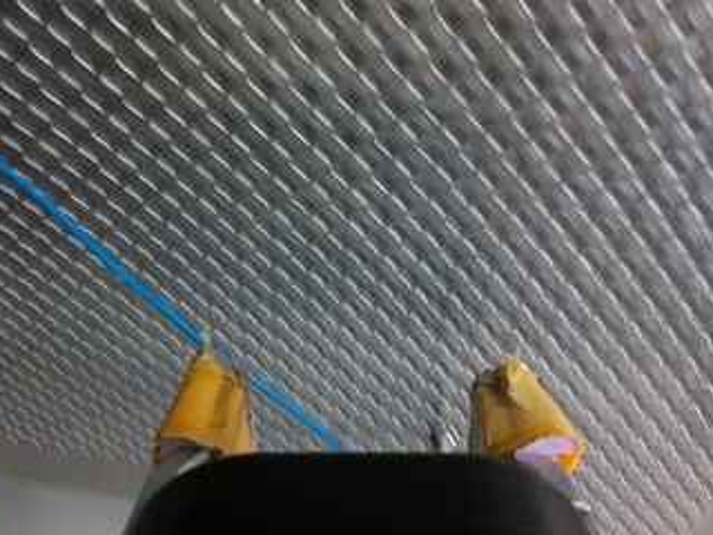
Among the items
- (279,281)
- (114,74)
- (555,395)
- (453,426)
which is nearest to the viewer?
(114,74)

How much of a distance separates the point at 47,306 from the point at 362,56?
0.875ft

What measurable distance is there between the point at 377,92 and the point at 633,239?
0.493 feet

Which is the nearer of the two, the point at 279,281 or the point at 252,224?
the point at 252,224

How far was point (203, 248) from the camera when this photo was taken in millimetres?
380

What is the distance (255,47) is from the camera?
29.8cm

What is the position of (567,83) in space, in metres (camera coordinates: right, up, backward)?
(0.090, 0.079, -0.293)

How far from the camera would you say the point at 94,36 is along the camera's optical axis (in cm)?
30.3

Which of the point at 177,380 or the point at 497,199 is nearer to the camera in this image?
the point at 497,199

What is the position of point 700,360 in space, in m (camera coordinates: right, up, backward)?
(0.199, -0.054, -0.391)

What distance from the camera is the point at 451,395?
44.0cm

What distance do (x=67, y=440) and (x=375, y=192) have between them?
0.355 m

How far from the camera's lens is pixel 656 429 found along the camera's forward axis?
0.437 meters

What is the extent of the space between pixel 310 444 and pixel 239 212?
8.40 inches

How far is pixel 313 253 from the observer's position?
14.70 inches

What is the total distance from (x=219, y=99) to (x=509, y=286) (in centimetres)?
18.2

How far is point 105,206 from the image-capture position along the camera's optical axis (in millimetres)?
368

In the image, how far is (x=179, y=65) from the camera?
30.8 centimetres

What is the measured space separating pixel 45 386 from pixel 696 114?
17.66 inches

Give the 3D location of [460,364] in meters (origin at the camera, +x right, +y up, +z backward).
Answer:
(0.065, -0.061, -0.419)

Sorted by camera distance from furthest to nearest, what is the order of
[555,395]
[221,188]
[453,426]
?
[453,426] > [555,395] > [221,188]

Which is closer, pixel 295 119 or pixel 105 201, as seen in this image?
pixel 295 119

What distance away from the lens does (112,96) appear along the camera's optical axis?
322 millimetres
